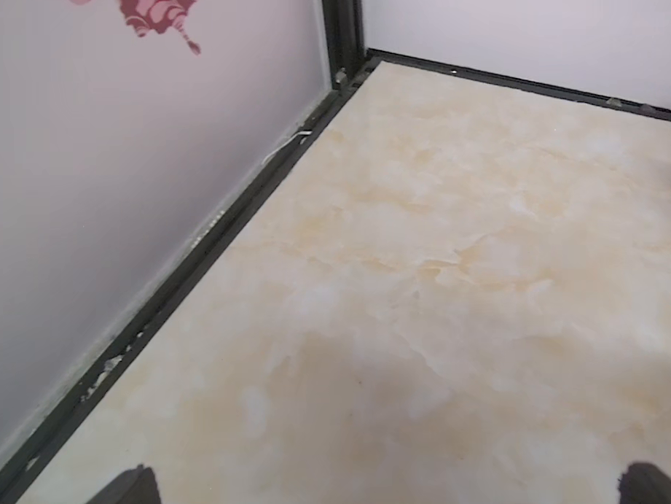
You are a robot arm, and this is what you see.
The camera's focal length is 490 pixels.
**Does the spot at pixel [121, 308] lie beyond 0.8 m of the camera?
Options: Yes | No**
No

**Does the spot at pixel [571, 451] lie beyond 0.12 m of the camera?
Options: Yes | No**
Yes

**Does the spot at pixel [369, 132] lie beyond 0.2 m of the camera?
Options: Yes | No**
Yes

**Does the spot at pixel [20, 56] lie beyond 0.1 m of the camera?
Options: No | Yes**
Yes

